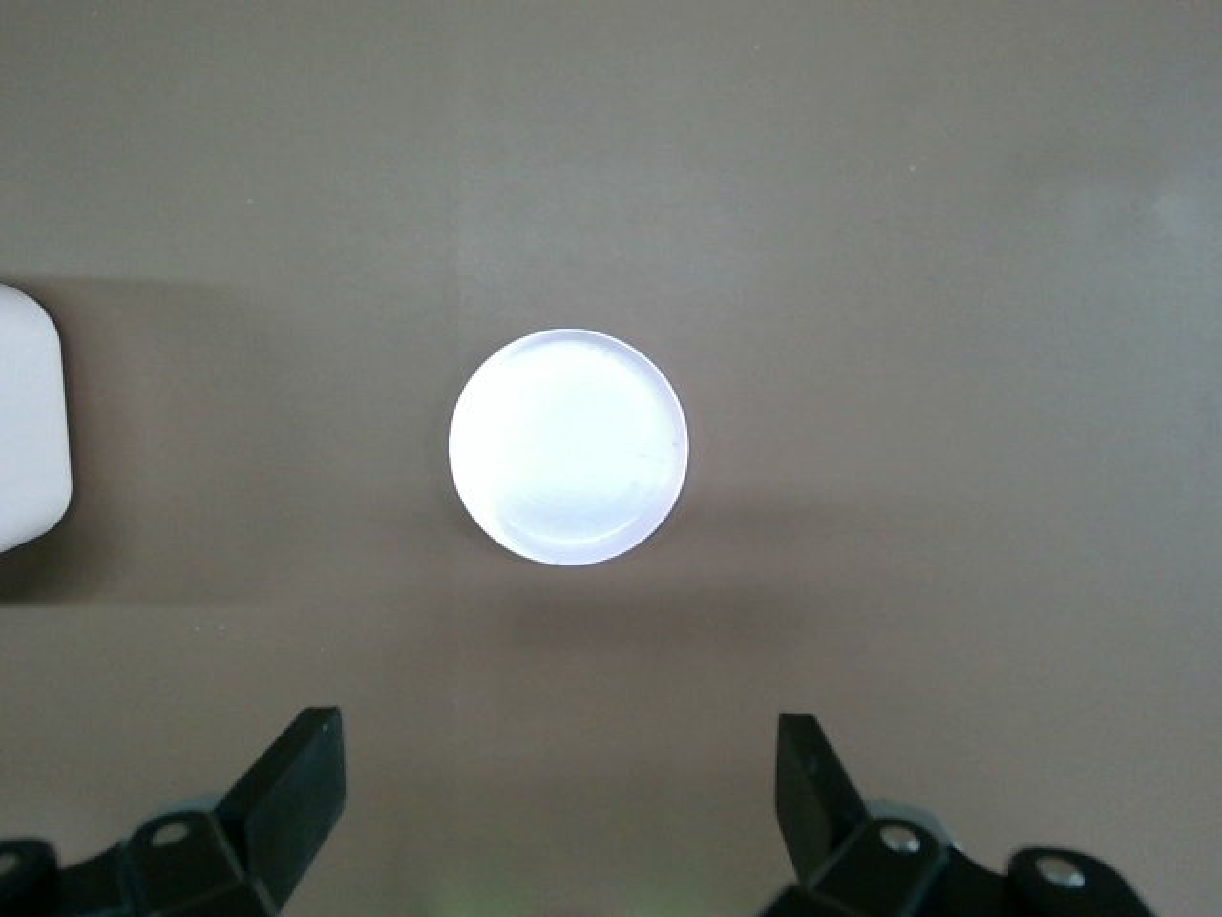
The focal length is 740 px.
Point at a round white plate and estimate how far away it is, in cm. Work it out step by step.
Pixel: (566, 428)
Edges: (449, 447), (686, 447)
Apparent span = 686 - 449 = 237 px
Physical span ≈ 18.5 cm
Depth = focal length * physical span / apparent span = 740 * 18.5 / 237 = 57.8 cm
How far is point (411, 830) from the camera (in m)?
0.64
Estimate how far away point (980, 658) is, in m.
0.63
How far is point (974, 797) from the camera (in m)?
0.65
